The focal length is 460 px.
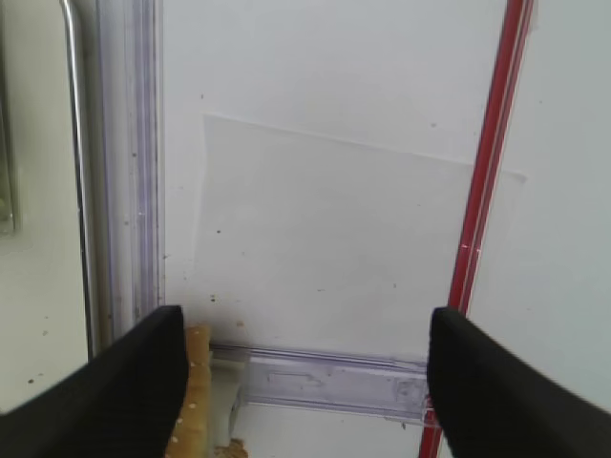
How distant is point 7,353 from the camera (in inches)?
10.45

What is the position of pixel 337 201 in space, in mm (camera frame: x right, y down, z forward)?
(15, -6, 234)

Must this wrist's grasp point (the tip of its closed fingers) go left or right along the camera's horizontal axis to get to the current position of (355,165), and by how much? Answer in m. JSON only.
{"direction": "right", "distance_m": 0.023}

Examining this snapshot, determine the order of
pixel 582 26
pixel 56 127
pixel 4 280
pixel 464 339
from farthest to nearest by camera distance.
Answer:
pixel 4 280, pixel 56 127, pixel 582 26, pixel 464 339

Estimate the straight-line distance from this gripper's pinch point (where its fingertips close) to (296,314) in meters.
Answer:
0.136

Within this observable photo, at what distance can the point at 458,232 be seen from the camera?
0.777ft

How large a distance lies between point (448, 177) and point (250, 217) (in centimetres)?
10.0

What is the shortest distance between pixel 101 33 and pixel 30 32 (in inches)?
1.30

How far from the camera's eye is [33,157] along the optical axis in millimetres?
232

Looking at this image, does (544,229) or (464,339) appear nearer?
(464,339)

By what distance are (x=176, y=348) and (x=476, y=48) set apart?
18.2 centimetres

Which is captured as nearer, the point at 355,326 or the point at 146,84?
the point at 146,84

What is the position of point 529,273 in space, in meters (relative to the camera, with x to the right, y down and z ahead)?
(0.114, 0.030, 0.242)

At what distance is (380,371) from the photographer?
0.860ft

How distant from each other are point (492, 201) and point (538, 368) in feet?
0.333

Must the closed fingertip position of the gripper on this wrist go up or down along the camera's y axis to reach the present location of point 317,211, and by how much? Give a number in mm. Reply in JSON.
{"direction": "up", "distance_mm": 35}

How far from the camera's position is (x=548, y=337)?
25.2cm

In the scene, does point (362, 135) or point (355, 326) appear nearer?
point (362, 135)

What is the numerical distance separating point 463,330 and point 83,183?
0.201 m

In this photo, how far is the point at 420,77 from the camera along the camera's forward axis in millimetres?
215

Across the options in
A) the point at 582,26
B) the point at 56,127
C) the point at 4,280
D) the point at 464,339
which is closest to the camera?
the point at 464,339

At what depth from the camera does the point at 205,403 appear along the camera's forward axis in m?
0.193

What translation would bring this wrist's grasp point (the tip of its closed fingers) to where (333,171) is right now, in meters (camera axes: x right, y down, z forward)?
(0.013, -0.054, 0.110)

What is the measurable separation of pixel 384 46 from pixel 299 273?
0.120 meters

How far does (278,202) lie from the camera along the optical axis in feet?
0.773

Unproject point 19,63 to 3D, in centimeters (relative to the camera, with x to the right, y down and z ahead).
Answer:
(-13.5, -7.0, 21.9)

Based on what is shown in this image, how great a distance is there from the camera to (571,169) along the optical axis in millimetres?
226
